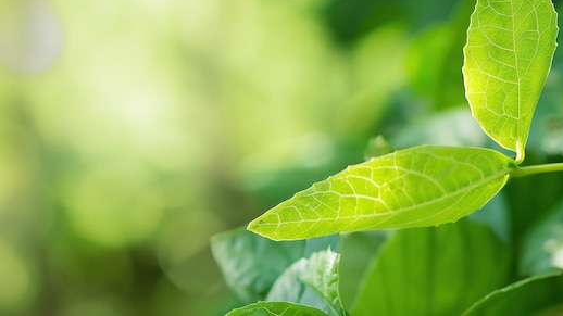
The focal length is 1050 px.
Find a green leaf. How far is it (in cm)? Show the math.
Pixel: (391, 193)
Endpoints: (248, 226), (513, 165)
Size in pixels = √((513 - 248)² + (226 - 165)²) = 272 px
Physical size ≈ 6.4 cm
Distance from the camera = focal length × physical size / size in pixels = 1050 × 6.4 / 272 = 24.7 cm
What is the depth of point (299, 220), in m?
0.242
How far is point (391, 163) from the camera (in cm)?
24.7
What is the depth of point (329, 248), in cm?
27.2
